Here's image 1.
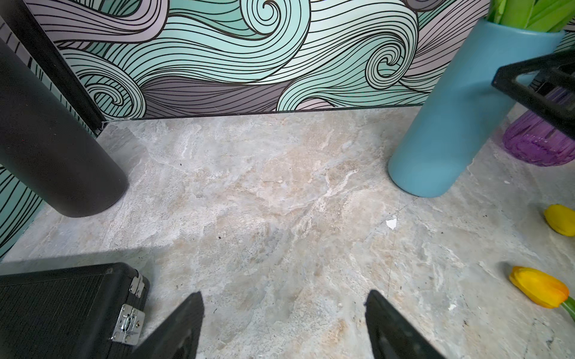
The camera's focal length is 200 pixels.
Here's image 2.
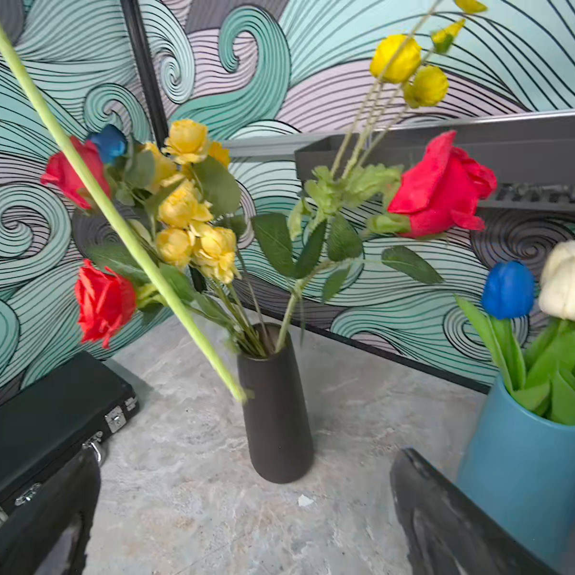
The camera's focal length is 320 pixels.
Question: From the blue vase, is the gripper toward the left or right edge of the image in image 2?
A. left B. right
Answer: A

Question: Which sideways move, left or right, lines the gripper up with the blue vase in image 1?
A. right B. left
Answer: A

